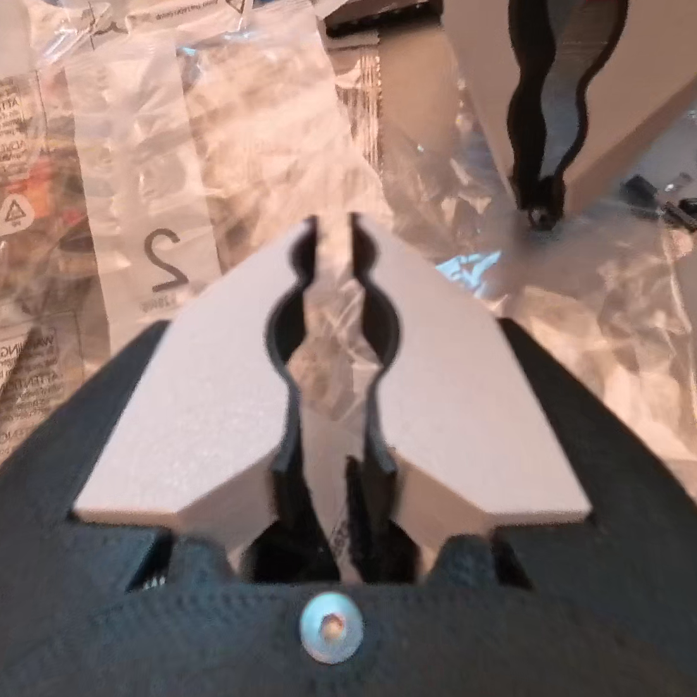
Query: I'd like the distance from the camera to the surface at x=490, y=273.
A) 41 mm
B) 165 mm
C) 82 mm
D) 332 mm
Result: B) 165 mm
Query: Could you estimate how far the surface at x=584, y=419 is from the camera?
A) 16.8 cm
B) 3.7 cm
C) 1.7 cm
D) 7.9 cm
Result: D) 7.9 cm
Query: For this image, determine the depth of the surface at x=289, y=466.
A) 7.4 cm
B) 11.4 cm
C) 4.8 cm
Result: A) 7.4 cm
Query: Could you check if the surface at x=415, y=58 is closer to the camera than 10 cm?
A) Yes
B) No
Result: B) No
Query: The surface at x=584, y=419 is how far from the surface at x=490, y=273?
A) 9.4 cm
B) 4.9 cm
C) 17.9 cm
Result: A) 9.4 cm
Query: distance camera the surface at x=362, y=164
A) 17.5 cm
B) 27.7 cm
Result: A) 17.5 cm
